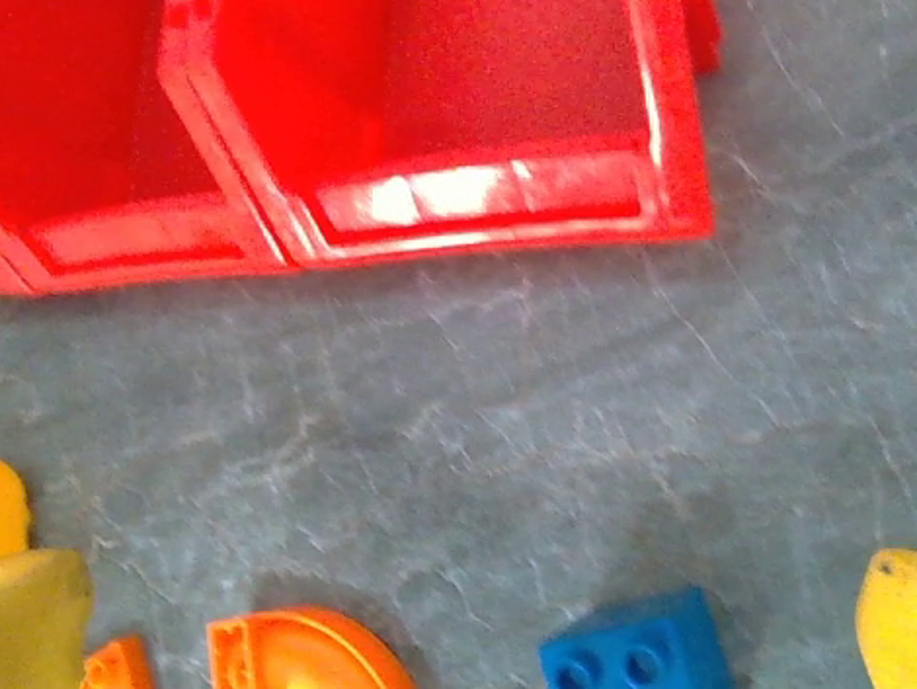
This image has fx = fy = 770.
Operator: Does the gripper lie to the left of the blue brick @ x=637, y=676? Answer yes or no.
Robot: yes
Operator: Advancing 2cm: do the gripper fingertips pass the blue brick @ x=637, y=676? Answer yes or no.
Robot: no
